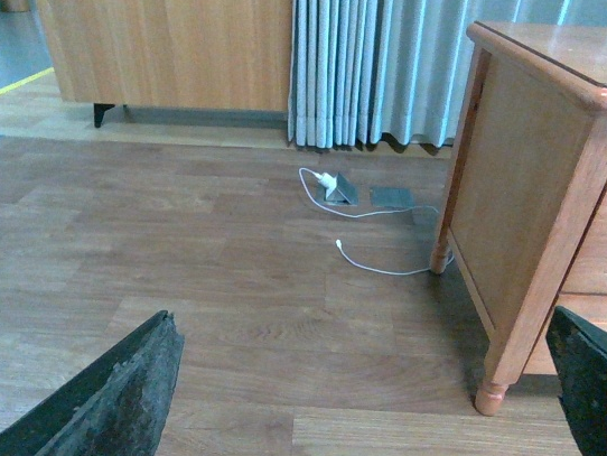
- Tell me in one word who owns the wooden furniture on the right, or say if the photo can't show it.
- Unknown
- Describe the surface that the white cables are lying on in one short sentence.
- They are lying on a floor of brown wood-look planks.
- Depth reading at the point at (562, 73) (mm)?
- approx. 452mm
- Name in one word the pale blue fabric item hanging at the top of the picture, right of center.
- Curtain
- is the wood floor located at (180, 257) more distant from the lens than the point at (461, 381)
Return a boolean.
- true
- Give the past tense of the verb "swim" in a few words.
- It is "swam".
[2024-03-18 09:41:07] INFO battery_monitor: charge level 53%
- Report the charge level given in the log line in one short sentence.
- The charge level is 53%.
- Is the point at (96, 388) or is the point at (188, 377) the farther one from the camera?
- the point at (188, 377)
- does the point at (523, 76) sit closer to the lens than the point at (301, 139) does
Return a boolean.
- true
